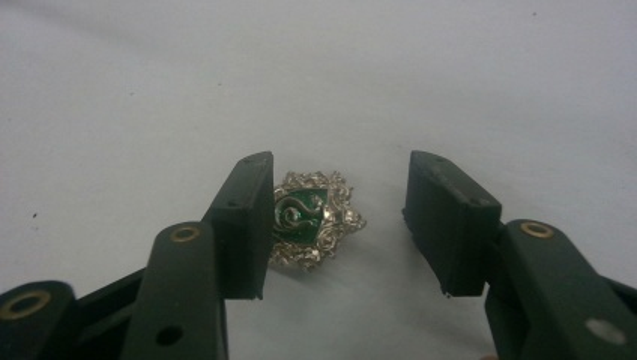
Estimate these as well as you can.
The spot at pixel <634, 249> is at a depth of 10.0 cm.
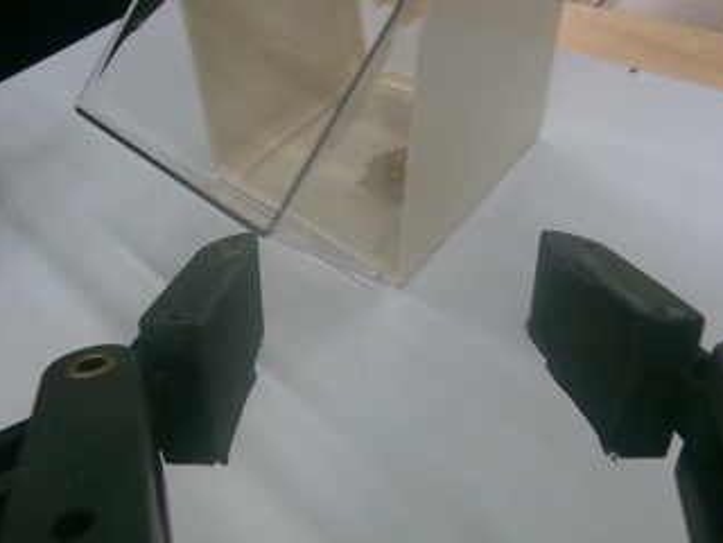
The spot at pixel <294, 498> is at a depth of 17.3 cm.
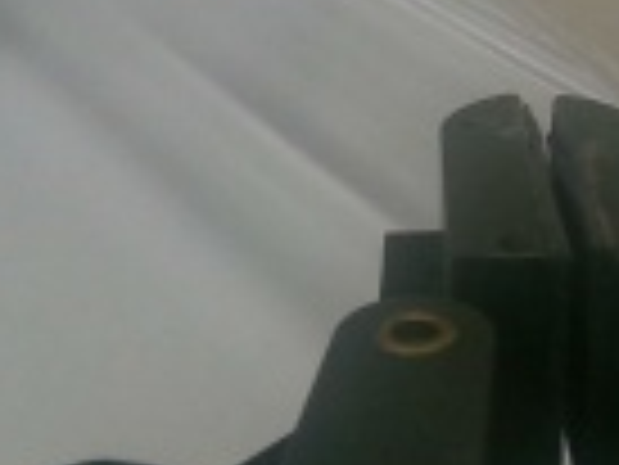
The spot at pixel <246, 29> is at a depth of 29.4 cm.
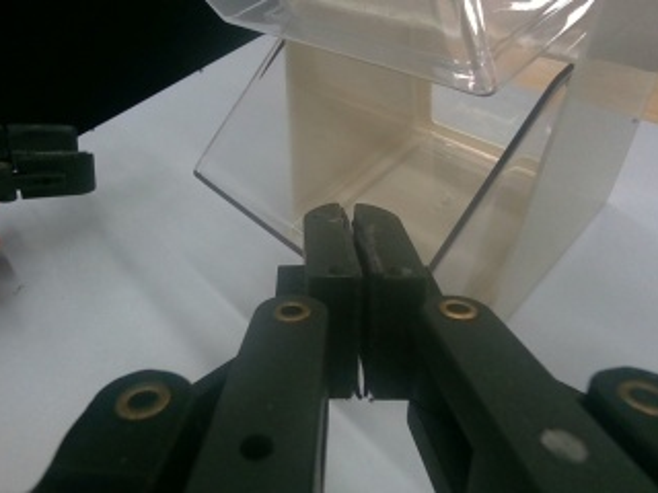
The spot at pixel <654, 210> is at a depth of 25.1 cm.
